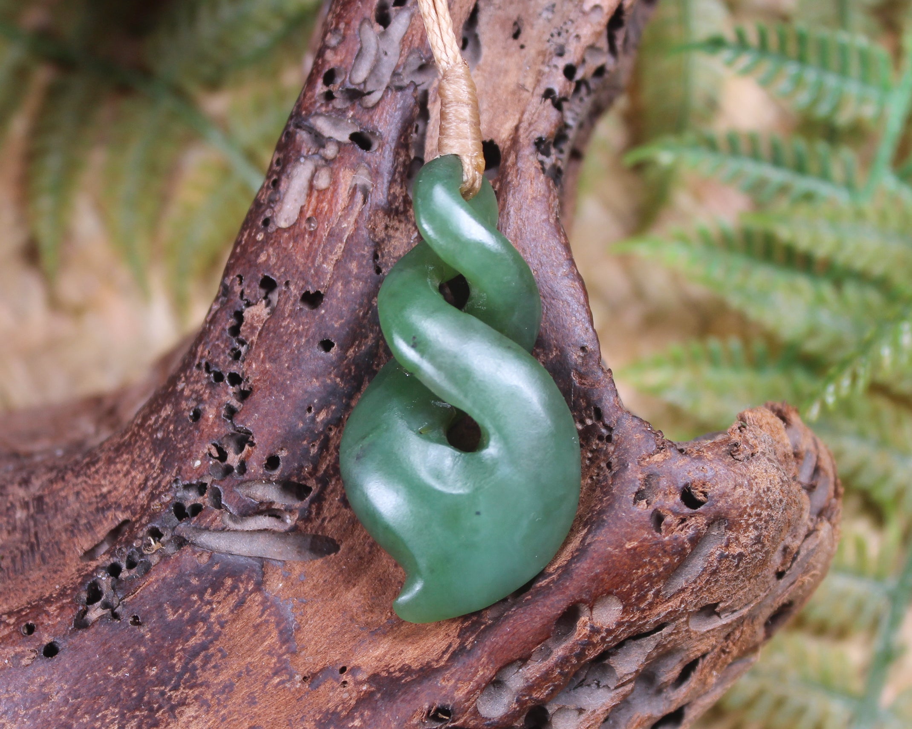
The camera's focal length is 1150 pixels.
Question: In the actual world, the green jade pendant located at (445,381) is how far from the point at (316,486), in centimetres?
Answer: 2.4 cm.

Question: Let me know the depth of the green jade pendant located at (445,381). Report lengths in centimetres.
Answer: 12.2 cm.

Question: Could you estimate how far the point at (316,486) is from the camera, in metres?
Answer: 0.136 m.

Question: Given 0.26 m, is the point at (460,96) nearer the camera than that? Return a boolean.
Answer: True

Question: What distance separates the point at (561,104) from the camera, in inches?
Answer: 5.8 in.

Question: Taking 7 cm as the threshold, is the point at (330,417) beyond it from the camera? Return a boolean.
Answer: True

